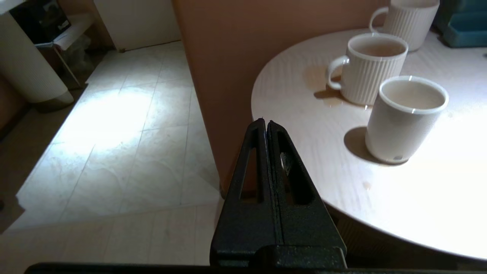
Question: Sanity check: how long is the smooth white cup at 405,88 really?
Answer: approximately 4.9 inches

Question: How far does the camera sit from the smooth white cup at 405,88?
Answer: approximately 13.8 inches

